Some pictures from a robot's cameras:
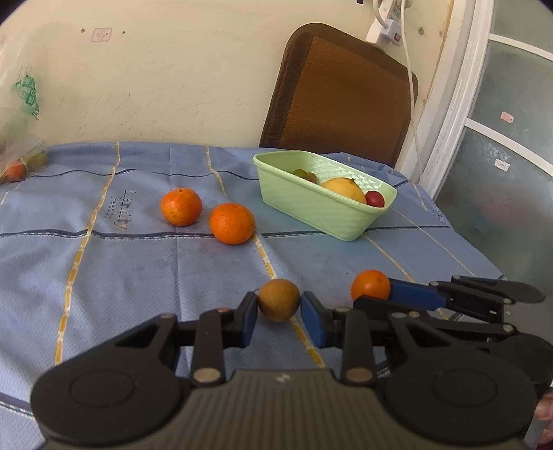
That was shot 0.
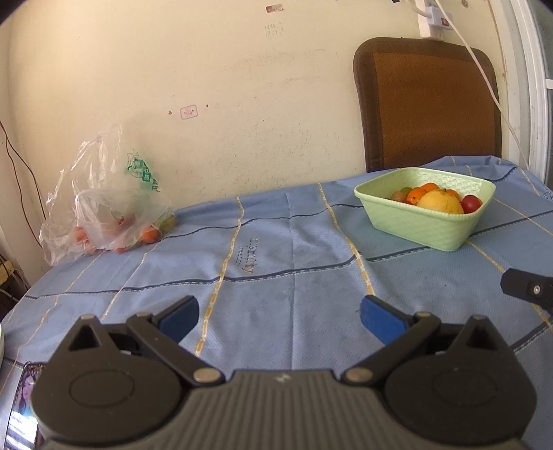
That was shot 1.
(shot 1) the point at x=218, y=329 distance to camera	22.4 centimeters
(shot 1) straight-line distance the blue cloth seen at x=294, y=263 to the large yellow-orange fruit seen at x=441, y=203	18.6 centimeters
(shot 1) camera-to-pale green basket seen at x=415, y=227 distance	27.2 centimeters
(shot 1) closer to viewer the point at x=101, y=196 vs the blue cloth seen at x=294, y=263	the blue cloth seen at x=294, y=263
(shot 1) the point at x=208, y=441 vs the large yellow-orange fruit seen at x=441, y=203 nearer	the point at x=208, y=441
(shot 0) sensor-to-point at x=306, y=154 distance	42.0 centimeters
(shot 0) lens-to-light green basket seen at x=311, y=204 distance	28.3 centimeters
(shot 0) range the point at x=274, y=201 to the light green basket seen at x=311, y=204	5.5 centimeters
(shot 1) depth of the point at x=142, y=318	8.5 centimeters
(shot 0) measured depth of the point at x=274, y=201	31.7 centimeters
